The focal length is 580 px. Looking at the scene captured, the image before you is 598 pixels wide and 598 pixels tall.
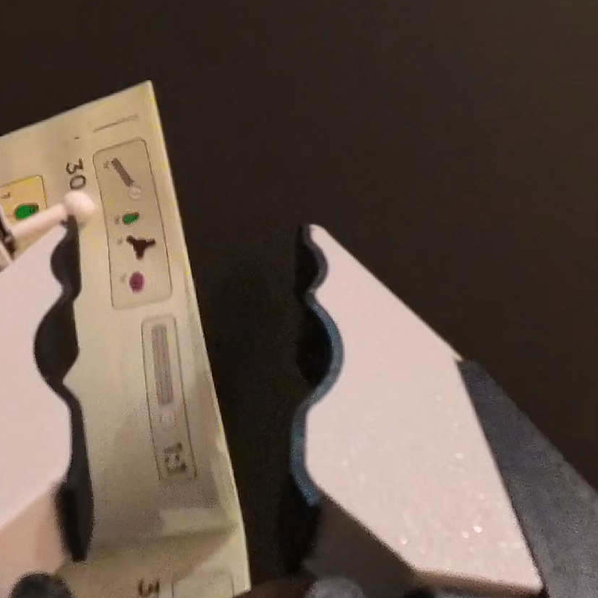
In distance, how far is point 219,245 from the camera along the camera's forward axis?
6.62 inches

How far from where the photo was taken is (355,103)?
0.545ft

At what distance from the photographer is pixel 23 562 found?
0.064 meters

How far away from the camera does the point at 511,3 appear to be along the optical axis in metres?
0.162

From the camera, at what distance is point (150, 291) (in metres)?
0.170

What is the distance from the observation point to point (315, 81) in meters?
0.169

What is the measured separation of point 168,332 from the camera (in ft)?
0.549

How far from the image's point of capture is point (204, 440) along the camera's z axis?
0.532 feet
